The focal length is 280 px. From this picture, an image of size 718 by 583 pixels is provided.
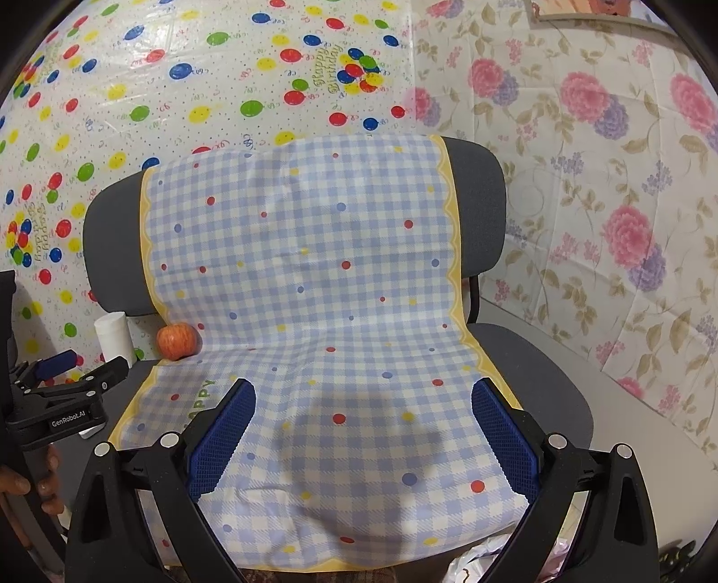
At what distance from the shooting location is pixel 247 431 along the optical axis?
278 millimetres

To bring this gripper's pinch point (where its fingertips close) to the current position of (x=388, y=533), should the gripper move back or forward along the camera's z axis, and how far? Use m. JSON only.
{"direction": "forward", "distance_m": 0.065}

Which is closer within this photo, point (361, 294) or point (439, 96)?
point (361, 294)

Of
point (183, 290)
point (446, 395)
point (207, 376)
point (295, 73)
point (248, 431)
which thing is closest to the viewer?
point (248, 431)

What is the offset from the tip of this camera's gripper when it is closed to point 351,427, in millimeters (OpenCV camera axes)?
(-13, 104, 169)

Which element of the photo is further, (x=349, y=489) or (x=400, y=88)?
(x=400, y=88)

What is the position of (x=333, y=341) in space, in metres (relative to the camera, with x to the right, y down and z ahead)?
(-0.048, 0.060, 0.459)

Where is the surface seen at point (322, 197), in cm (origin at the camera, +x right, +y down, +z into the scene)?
(-6.5, -17.7, 42.5)

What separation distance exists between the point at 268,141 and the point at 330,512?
2.257 ft

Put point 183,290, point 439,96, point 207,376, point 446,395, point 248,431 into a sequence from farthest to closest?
point 439,96, point 183,290, point 207,376, point 446,395, point 248,431

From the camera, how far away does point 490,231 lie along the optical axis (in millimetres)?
468

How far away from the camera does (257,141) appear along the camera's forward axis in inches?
20.47

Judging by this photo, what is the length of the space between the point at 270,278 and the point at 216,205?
15.6 centimetres

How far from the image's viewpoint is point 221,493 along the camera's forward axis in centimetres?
20.6

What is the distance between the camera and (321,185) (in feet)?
1.380

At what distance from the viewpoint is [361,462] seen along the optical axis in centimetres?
25.5

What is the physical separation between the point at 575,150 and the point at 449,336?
44.8cm

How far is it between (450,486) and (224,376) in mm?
344

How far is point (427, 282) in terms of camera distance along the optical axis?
490 mm

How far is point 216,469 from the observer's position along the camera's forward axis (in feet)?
0.234

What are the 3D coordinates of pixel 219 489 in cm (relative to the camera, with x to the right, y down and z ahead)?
(-14.7, 18.9, 20.9)

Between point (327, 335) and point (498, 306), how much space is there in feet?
1.451

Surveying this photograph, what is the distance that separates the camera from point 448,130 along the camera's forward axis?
0.602 meters

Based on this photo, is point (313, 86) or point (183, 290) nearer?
point (183, 290)

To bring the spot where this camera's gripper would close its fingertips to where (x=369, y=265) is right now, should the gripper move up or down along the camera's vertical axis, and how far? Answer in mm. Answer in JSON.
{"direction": "up", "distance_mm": 106}

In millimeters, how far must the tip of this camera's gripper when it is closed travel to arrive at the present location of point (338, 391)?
236

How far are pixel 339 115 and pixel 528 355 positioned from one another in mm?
682
